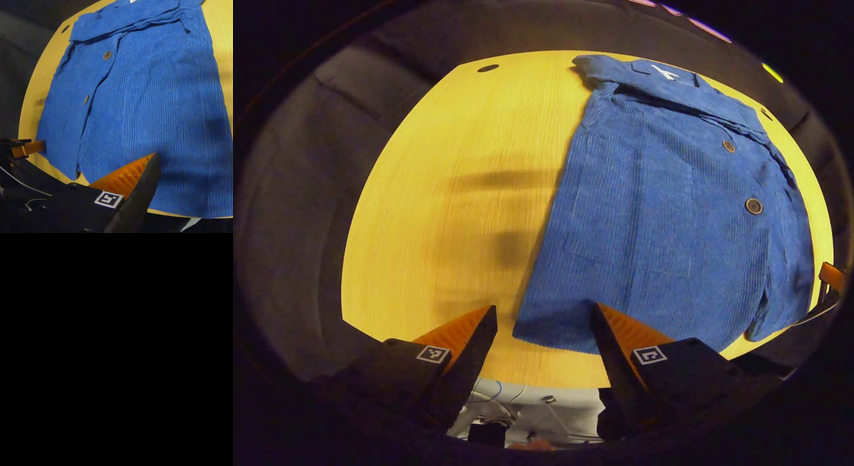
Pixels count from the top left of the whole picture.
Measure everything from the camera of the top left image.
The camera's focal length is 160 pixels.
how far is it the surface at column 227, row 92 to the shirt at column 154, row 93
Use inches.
Somewhere around 3.8 in.
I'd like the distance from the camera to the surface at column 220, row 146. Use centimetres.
14.0 cm.
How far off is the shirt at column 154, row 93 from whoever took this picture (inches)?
Its depth is about 8.2 in.
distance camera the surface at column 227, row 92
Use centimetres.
Somewhere near 15.3 cm.
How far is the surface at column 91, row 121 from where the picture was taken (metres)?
That's 0.264 m.
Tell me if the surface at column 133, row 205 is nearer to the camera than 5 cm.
no
